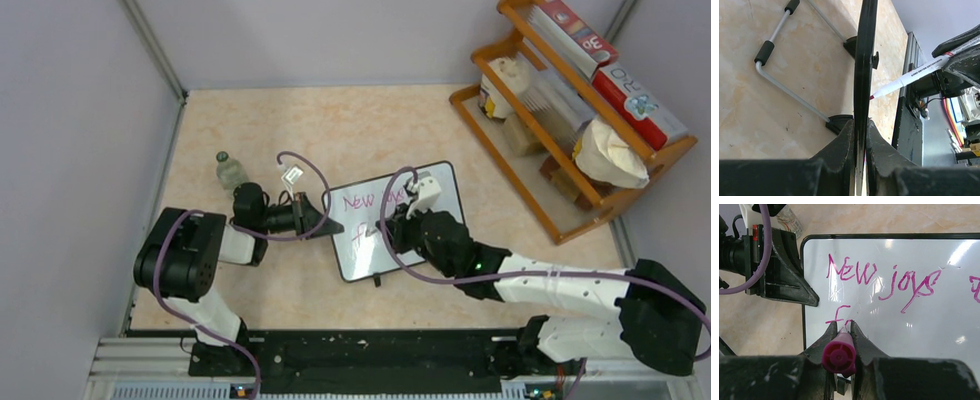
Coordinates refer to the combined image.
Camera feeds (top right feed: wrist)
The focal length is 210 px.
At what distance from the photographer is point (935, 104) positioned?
779 millimetres

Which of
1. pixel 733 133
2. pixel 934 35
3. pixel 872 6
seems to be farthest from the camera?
pixel 934 35

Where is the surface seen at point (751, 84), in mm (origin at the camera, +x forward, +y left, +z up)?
(188, 89, 12)

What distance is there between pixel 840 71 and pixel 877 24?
0.256m

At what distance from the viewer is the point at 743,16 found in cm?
20.1

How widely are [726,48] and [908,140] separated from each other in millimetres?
382

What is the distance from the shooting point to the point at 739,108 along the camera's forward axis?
17.4cm

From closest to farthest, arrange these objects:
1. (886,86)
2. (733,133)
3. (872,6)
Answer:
(872,6), (733,133), (886,86)

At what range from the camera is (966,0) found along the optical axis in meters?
0.661

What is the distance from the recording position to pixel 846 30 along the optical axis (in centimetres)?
36.2

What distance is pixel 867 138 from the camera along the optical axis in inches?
4.13

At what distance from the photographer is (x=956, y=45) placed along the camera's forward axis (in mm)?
184

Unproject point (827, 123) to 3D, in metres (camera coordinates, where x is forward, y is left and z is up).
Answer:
(0.251, 0.026, -0.031)

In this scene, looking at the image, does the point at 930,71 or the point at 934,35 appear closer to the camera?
the point at 930,71

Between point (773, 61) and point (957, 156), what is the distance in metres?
0.839

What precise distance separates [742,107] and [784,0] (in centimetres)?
14.9

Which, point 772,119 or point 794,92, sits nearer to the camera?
point 772,119

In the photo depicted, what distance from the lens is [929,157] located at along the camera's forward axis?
0.542 meters

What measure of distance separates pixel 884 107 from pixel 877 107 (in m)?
0.030

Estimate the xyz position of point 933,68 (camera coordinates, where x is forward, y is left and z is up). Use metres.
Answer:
(0.182, -0.076, 0.027)

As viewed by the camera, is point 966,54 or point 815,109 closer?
point 966,54

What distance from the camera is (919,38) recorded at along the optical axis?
78.9 centimetres

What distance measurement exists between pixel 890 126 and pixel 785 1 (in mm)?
284
